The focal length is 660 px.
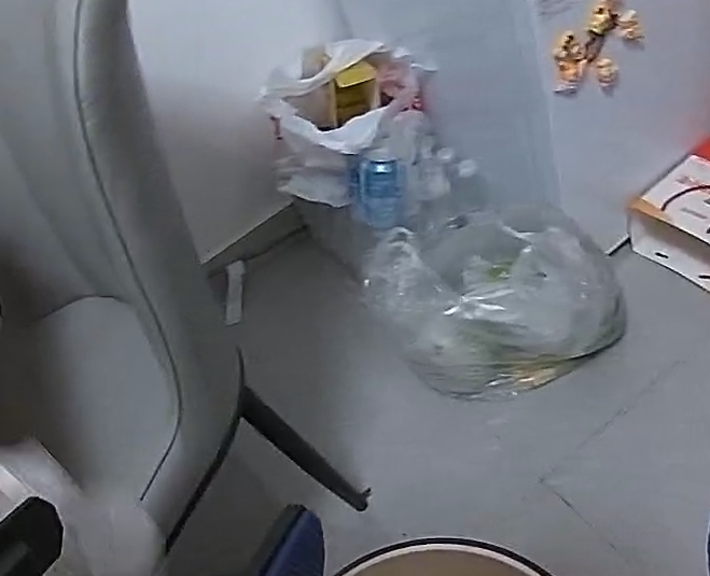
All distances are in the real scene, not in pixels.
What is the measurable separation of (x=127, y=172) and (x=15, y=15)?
1.064 feet

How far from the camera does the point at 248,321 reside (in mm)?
1335

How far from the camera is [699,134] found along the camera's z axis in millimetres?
1084

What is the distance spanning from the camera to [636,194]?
1061 mm

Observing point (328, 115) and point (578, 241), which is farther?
point (328, 115)

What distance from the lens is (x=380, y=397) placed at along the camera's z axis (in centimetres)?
108.7

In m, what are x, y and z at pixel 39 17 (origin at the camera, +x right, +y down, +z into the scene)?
(-0.346, -0.280, 0.601)

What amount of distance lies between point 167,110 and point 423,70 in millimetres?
489

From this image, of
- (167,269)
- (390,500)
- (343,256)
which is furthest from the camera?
(343,256)

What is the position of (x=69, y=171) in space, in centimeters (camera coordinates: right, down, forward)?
(-32.1, -12.9, 67.9)

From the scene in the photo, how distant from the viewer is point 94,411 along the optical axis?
2.145ft

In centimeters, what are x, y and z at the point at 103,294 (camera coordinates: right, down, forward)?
(-31.6, 0.4, 78.7)

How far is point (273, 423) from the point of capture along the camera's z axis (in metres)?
0.78

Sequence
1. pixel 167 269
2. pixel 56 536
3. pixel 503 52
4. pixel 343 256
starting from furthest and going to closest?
pixel 343 256 > pixel 503 52 > pixel 167 269 > pixel 56 536

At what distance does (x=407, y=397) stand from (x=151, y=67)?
2.472 ft

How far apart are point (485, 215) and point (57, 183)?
682 mm

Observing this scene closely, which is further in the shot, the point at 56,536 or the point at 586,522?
the point at 586,522

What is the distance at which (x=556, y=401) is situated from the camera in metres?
0.96

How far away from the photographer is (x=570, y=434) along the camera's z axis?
0.92m

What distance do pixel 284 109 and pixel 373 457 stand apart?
0.60 m

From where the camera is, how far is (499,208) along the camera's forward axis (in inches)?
43.77

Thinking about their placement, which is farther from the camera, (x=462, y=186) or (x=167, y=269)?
(x=462, y=186)

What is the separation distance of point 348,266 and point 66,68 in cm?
88.5
